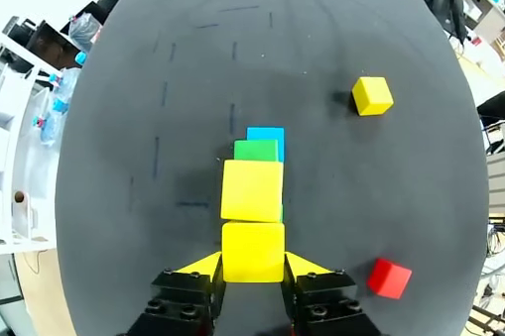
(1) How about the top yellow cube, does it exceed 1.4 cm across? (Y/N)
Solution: Y
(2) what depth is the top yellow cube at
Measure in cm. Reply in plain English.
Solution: The estimated depth of the top yellow cube from the camera is 10.5 cm.
